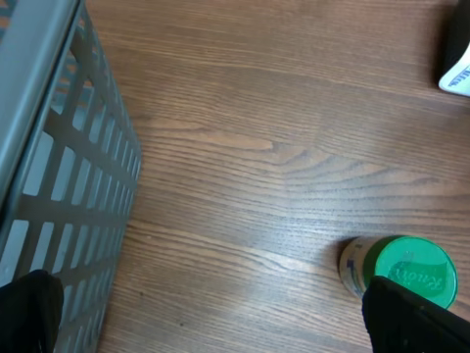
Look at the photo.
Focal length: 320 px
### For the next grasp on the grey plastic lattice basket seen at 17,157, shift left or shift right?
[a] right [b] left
[b] left

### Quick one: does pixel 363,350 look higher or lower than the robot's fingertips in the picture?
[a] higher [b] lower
[b] lower

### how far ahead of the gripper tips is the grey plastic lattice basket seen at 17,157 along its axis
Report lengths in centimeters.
0.7 centimeters

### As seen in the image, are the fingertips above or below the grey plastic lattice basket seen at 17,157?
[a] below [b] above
[a] below

